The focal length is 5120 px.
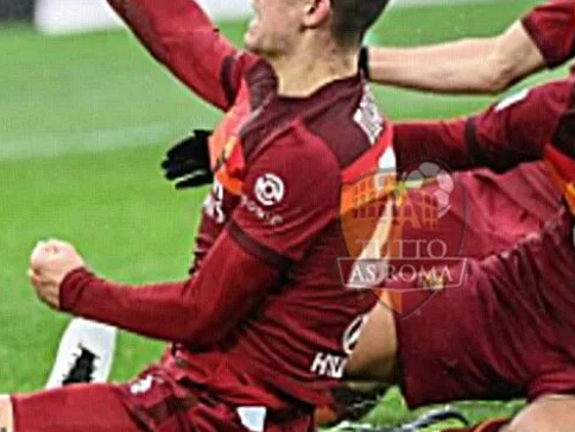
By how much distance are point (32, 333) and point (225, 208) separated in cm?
602

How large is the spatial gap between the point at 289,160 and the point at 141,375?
997mm

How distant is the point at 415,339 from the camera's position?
1442cm

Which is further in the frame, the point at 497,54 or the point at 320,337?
the point at 497,54

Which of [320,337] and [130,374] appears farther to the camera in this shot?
[130,374]

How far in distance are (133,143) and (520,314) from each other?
56.6 feet

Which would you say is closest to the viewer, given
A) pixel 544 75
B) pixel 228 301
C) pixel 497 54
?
pixel 228 301

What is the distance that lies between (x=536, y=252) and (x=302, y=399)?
2.14 metres

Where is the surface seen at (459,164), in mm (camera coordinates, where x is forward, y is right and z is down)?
(13958, 468, -139)

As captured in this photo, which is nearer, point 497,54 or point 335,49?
point 335,49

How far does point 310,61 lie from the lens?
1230 cm

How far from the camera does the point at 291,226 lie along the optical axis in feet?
39.6

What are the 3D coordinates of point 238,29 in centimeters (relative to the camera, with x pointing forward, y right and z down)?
(4091, -39, -149)

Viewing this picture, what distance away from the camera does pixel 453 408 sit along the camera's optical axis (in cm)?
1589

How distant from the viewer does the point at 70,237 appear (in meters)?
23.8

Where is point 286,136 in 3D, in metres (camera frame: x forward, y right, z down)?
(12.10, 0.00, -0.19)

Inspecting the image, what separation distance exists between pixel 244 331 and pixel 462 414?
3018mm

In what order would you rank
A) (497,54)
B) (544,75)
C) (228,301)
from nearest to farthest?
(228,301) → (497,54) → (544,75)

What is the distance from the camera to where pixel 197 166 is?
13290mm

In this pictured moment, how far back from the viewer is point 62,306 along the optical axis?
12.2m

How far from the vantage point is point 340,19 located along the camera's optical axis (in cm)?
1228

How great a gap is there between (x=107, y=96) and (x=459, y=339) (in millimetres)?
22050

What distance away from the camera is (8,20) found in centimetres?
4454
